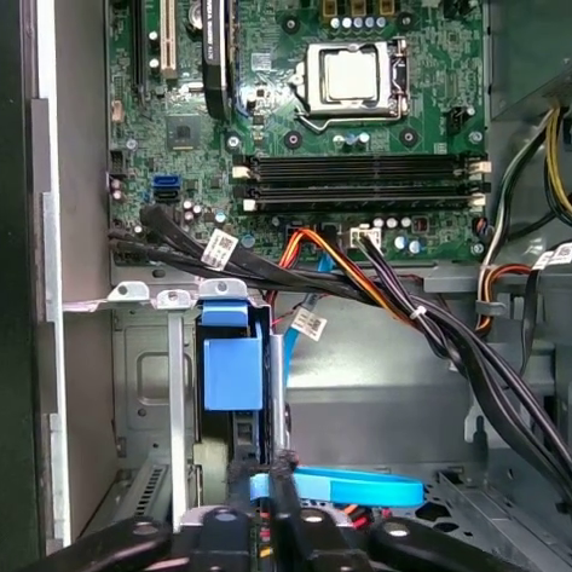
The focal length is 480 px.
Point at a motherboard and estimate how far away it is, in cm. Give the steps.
Position in the image: (270, 117)
Opposite edges: (109, 131), (484, 131)
Size in pixels = 484 - 109 = 375 px
Physical size: about 24.6 cm
Depth = focal length * physical size / size in pixels = 480 * 24.6 / 375 = 31.5 cm
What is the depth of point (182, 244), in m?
0.256
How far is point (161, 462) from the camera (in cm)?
32.4
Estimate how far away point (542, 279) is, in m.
0.248
